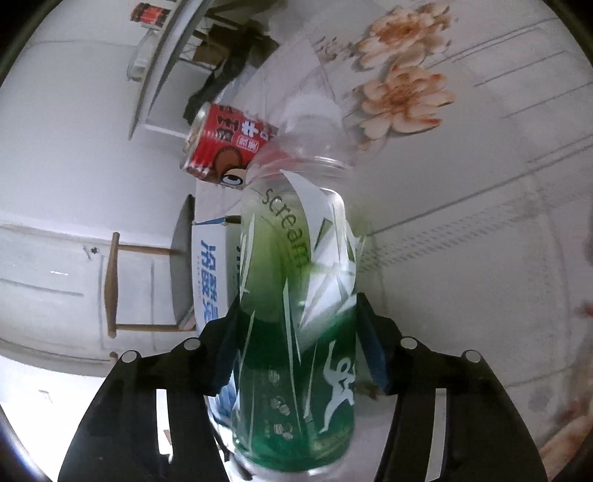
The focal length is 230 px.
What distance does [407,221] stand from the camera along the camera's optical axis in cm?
11.3

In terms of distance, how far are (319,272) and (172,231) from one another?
4.713 ft

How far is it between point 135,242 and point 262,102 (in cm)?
126.7

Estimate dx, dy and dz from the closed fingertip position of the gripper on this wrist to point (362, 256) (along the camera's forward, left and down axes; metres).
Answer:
(0.002, -0.034, -0.029)

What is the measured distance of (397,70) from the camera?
120 mm

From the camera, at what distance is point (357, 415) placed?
0.367 ft

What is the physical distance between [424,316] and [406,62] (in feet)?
0.558

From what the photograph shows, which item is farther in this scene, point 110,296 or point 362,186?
point 110,296

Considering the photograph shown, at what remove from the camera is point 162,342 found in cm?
112.6

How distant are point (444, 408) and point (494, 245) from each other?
0.278ft

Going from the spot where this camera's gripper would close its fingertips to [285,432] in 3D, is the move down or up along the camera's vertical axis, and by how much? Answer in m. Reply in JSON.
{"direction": "down", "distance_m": 0.043}

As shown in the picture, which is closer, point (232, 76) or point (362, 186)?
point (362, 186)

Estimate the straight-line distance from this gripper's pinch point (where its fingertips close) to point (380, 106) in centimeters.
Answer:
14.1

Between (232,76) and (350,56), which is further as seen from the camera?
(232,76)

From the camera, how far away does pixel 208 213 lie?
346mm

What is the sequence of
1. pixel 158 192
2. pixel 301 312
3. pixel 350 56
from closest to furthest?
pixel 301 312
pixel 350 56
pixel 158 192

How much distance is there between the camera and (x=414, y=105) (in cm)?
11.2

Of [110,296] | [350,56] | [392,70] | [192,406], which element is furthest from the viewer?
[110,296]

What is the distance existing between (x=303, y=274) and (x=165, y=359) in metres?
0.068

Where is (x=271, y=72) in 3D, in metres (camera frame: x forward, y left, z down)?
(0.270, 0.047, -0.258)

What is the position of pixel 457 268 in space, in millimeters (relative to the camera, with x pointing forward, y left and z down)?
(90, -73, 12)

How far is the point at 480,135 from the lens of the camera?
0.267 feet

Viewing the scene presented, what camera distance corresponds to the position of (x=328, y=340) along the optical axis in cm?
8.9

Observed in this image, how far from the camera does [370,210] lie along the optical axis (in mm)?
131

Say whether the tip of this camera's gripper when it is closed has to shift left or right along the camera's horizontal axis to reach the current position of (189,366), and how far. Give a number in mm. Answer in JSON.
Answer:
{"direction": "left", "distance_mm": 40}

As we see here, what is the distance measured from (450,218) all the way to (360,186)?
0.202ft

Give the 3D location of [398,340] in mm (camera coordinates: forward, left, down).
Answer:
(77, -37, 38)
